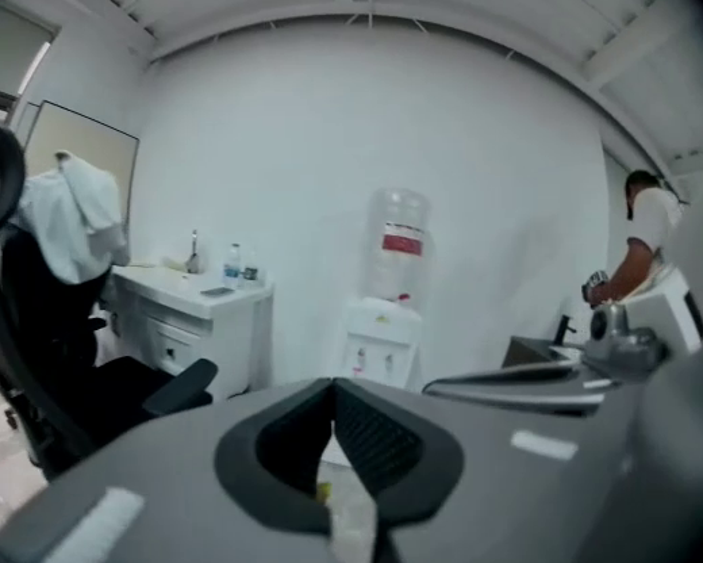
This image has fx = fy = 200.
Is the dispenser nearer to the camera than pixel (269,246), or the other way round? The dispenser is closer to the camera.
